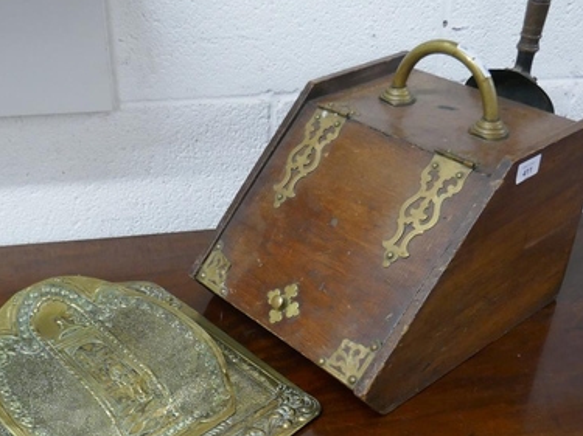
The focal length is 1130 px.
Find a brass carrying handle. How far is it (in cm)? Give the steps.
Pixel: (478, 72)
Endpoints: (403, 59), (507, 128)
Size in pixels = √((507 − 403)² + (128 − 59)²) = 125 px
True size ≈ 12.9 cm
Distance = focal length × true size ÷ size in pixels = 1130 × 12.9 ÷ 125 = 116.6 cm
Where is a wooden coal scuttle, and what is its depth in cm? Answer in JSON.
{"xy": [404, 221], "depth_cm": 115.1}
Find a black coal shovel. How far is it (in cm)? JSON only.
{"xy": [530, 39], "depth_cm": 130.2}
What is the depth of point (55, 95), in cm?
136.9
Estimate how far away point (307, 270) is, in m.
1.196
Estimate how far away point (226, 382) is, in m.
1.169
